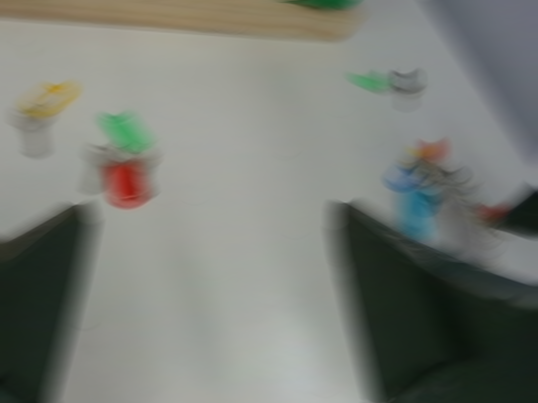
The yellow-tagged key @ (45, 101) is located 0.31 meters from the end effector's fingertips.
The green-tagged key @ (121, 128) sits 0.29 meters from the gripper's fingertips.
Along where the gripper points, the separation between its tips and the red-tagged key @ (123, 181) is 0.15 meters.
